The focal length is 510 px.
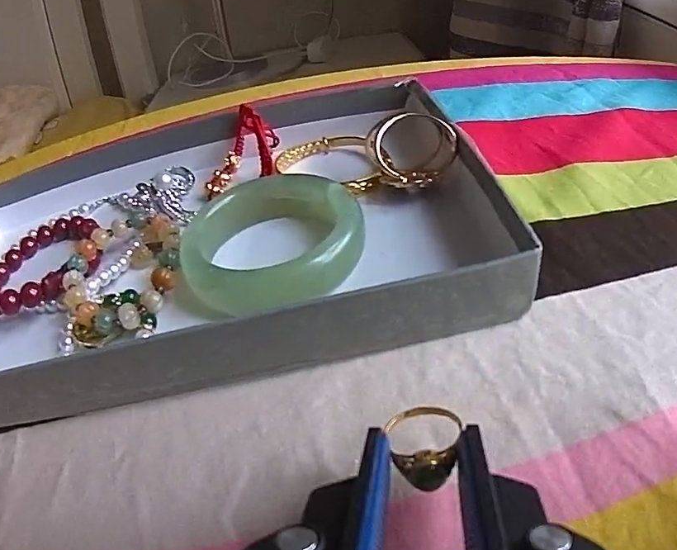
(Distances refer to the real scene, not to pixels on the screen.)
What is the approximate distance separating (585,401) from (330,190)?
0.439 feet

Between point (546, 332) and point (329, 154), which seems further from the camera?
point (329, 154)

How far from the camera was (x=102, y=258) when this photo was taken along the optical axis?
0.237m

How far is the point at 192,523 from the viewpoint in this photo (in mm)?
136

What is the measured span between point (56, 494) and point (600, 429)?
186mm

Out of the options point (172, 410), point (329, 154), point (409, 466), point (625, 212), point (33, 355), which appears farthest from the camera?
point (329, 154)

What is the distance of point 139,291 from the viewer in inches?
8.54

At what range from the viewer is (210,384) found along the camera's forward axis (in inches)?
6.77

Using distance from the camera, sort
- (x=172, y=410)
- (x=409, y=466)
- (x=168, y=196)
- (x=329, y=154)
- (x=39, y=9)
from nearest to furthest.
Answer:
1. (x=409, y=466)
2. (x=172, y=410)
3. (x=168, y=196)
4. (x=329, y=154)
5. (x=39, y=9)

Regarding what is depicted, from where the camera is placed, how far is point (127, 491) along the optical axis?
146mm

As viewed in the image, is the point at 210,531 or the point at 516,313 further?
the point at 516,313

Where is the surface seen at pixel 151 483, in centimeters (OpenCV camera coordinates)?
(-6.3, 6.5, 14.8)

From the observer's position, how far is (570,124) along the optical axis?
11.69 inches

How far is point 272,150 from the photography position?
290mm

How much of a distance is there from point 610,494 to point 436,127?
19.3cm

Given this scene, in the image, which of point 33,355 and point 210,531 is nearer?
point 210,531

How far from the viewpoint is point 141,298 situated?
0.630 ft

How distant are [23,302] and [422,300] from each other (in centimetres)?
17.8

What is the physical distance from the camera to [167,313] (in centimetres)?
20.2

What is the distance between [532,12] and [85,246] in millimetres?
716

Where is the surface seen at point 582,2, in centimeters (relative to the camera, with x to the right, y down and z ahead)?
(27.5, -33.8, 49.8)

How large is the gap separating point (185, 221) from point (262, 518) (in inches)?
6.30

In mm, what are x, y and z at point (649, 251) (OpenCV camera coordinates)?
(137, -13, 196)
